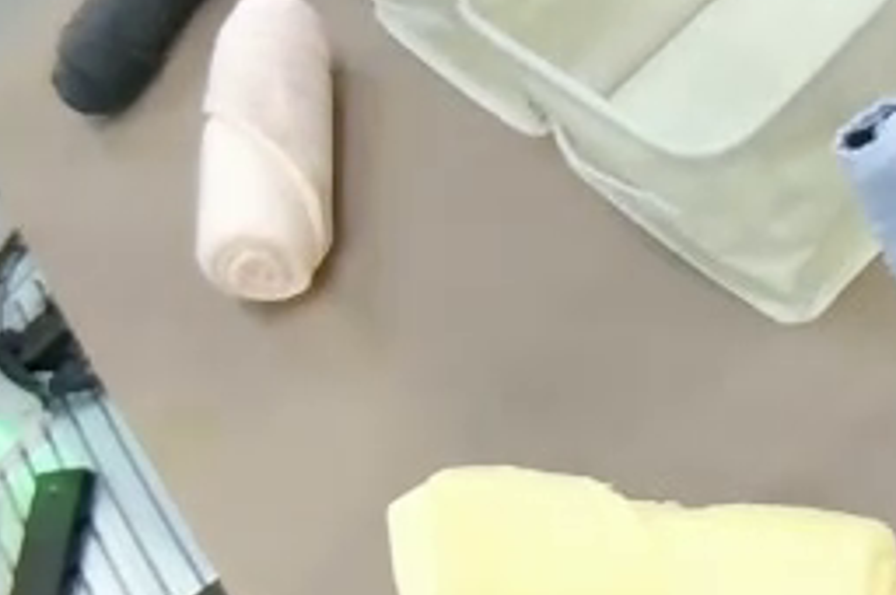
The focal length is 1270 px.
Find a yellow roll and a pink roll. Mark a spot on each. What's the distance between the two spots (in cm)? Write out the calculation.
Yellow roll: pixel (523, 568), depth ≈ 54.3 cm
Pink roll: pixel (267, 141), depth ≈ 76.8 cm
Difference in the image plane ≈ 28.0 cm
Depth difference = 76.8 - 54.3 = 22.5 cm
Distance = √(difference in the image plane² + depth difference²) = √(28.0² + 22.5²) = 35.9 cm
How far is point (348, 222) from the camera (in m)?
0.81
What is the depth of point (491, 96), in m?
0.80
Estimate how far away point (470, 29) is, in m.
0.70
